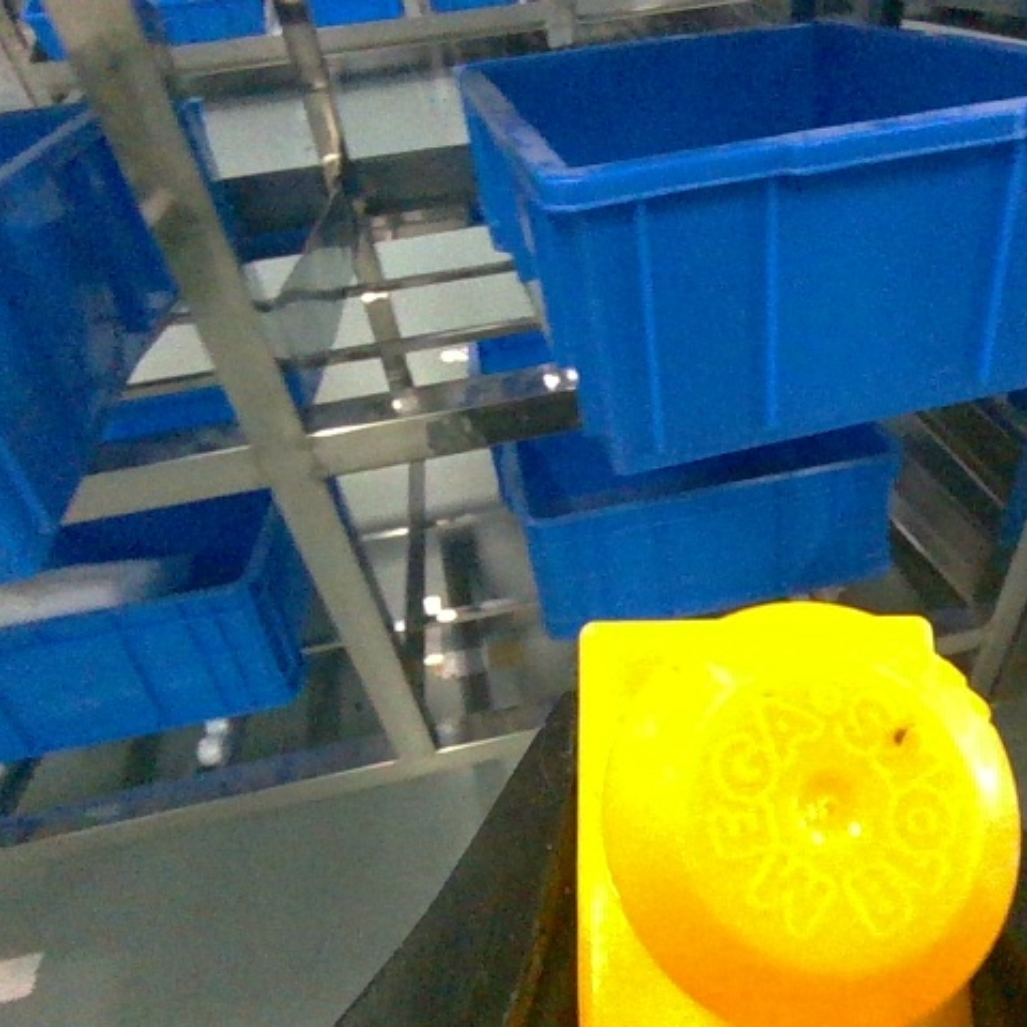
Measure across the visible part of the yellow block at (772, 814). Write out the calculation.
True size ≈ 3.6 cm
Edge pixels: (578, 814), (1019, 814)
Size in pixels = 1019 − 578 = 441 px
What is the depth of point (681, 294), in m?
0.448
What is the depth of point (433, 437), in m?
0.628
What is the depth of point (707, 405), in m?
0.491
